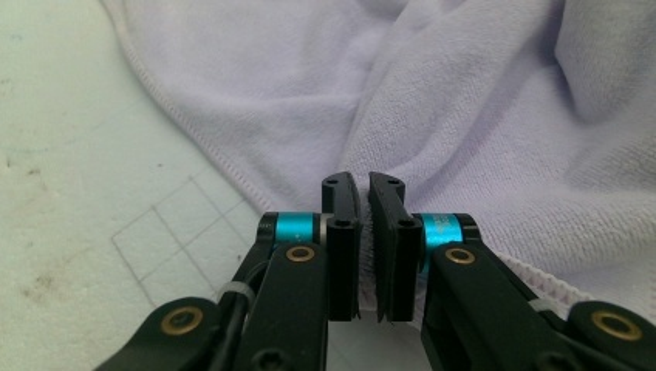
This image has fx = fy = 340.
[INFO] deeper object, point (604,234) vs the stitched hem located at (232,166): The stitched hem located at (232,166)
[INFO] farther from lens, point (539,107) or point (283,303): Point (539,107)
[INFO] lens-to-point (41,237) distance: 137 millimeters
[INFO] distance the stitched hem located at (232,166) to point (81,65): 112 millimeters
